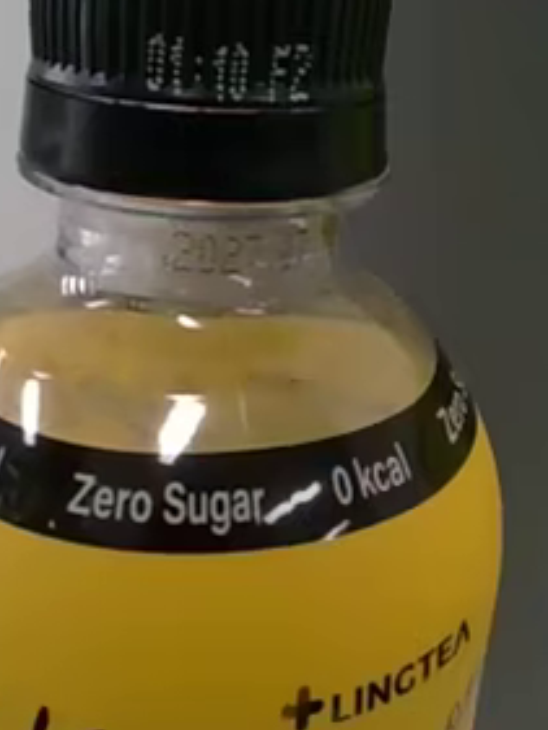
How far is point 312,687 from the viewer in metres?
0.078

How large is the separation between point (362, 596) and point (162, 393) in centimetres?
2.2

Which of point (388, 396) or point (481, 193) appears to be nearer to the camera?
point (388, 396)

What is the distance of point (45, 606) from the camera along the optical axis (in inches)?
2.99

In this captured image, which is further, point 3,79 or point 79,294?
point 3,79

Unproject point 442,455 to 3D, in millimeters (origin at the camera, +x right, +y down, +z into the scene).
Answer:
(14, 8, 87)

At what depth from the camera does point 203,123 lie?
0.256 ft

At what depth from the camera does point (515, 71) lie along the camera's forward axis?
0.191 meters

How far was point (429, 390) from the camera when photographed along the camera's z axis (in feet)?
0.293

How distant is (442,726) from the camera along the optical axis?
90 mm

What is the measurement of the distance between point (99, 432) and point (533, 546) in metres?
0.190

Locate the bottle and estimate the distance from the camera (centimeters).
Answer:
[180,655], 7.5 centimeters

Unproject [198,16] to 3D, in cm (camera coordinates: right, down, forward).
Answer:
(-0.6, -2.6, 7.5)

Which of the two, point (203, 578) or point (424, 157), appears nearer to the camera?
point (203, 578)

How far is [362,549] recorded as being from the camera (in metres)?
0.079

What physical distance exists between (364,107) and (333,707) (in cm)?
4.8

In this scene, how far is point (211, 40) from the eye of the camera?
0.076 meters
